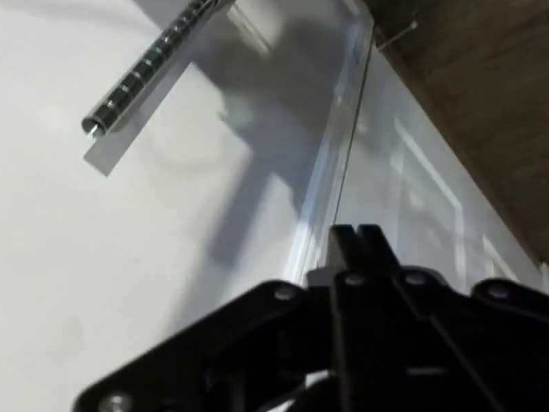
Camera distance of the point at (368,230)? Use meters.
about 0.163 meters

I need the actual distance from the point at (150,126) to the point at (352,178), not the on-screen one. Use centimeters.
about 39.1 centimeters

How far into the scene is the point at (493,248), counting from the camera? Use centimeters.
about 130.5 centimeters

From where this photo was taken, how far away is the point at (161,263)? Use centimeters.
about 46.3 centimeters

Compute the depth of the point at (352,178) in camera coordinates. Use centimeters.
about 81.3 centimeters

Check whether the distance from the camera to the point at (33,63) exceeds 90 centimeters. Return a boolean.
false

